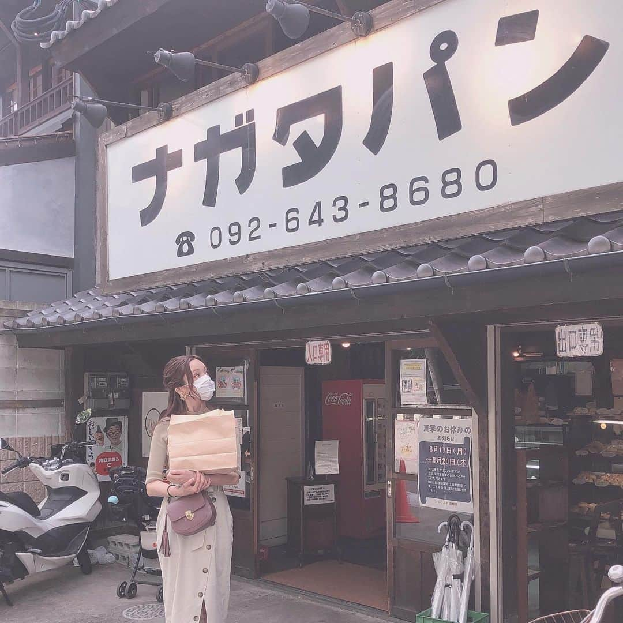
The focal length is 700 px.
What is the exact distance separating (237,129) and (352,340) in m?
2.50

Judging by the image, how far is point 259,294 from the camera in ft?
18.7

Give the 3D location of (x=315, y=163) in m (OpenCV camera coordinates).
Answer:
(0.04, -1.36, 6.42)

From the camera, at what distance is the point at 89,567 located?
840 centimetres

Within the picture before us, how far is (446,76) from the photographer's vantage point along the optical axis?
550cm

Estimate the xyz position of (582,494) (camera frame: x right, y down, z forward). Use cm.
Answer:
(297, 200, 762)

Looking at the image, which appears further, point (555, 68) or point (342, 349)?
point (342, 349)

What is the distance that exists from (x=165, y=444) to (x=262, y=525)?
5.09 metres

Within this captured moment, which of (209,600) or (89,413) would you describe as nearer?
(209,600)

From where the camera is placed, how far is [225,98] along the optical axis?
739 centimetres

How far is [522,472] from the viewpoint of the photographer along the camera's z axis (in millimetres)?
5988

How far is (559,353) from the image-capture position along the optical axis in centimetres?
531

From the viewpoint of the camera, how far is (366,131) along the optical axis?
6.04 metres

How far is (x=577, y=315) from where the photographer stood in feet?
17.9

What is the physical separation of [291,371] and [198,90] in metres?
3.86

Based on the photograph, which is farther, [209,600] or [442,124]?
[442,124]

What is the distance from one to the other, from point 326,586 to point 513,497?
2782mm

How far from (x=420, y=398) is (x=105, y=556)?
4.89 meters

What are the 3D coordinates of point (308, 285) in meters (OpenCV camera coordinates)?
(-0.02, -0.20, 5.38)

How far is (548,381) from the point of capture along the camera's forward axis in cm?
812

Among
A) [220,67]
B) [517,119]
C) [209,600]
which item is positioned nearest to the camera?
[209,600]

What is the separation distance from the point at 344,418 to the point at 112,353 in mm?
3445

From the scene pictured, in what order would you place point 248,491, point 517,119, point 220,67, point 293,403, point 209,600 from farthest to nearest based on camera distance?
point 293,403 → point 248,491 → point 220,67 → point 517,119 → point 209,600
